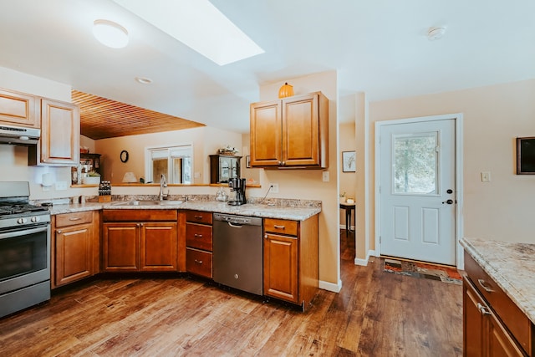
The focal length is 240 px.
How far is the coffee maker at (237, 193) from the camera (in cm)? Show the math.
Edge pixels: (237, 177), (237, 205)
Actual size ≈ 34.0 cm
Size in the image = 205 − 177 = 28 px
Distance from the camera = focal length × actual size ÷ size in the image = 240 × 34.0 ÷ 28 = 291.4 cm
